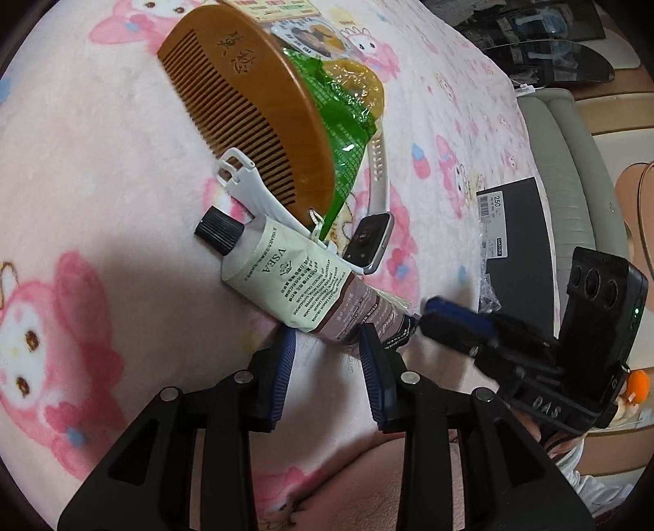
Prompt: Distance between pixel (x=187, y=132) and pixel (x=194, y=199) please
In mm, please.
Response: My estimate is 30 mm.

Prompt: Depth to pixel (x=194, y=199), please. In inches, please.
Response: 3.2 in from the camera.

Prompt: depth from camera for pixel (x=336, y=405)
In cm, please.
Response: It's roughly 12.3 cm from the lens.

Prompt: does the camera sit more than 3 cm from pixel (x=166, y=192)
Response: yep

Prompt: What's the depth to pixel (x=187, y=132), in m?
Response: Maybe 0.079 m.

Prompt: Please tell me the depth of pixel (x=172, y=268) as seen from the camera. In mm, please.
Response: Depth: 77 mm.

